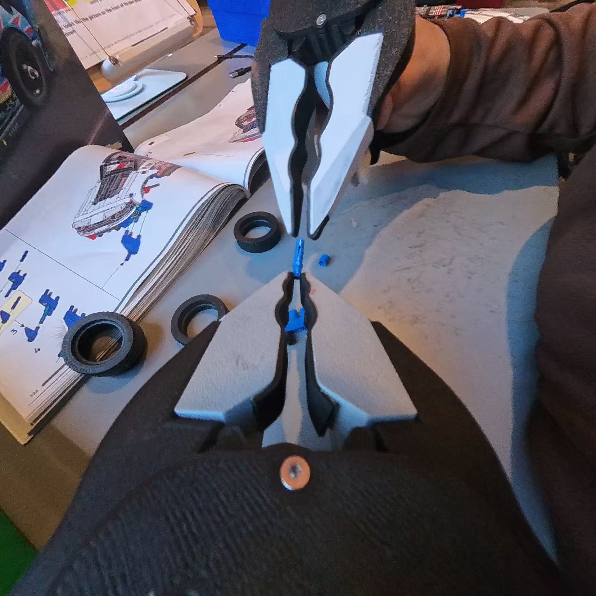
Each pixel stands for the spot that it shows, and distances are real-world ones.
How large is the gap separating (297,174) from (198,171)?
0.171 meters

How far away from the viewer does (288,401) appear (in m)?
0.163

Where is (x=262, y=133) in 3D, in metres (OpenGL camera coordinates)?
(-0.022, 0.099, -0.151)

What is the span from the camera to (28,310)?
204 mm

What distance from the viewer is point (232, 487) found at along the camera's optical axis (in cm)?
4.8

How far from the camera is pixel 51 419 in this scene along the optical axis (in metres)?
0.172

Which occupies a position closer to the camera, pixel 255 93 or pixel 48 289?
pixel 255 93

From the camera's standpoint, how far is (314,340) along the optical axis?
8.7 cm

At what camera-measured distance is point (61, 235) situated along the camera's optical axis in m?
0.234

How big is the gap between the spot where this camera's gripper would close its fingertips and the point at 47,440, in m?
0.198

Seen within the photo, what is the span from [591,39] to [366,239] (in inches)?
8.39

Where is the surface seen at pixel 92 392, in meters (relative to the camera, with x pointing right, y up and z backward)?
(-0.147, -0.067, -0.179)

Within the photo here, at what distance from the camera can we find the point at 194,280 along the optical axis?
0.224 meters

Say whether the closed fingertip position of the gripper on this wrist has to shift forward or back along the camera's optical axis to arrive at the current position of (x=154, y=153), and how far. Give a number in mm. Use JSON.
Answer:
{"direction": "forward", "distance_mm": 167}

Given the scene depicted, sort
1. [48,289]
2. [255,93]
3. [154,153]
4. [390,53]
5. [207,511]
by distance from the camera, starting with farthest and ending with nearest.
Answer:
[154,153] → [48,289] → [255,93] → [390,53] → [207,511]

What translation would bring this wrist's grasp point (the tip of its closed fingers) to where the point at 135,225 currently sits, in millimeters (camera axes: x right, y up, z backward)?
(-146, 50, -73)

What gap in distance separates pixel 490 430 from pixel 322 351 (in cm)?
13.3

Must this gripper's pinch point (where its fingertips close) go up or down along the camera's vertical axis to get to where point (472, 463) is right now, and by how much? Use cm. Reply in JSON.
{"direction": "down", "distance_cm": 5.1}

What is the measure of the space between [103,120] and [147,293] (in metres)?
0.261

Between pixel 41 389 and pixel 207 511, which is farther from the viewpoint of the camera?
pixel 41 389

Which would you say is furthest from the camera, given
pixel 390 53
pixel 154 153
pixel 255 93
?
pixel 154 153

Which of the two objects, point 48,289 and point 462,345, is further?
point 48,289

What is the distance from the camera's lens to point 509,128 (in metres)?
0.219

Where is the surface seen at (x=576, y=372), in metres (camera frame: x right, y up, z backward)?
(0.143, -0.039, -0.129)

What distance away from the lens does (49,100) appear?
26.1 centimetres

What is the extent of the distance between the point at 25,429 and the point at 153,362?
3.35 inches

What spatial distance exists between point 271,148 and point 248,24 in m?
0.632
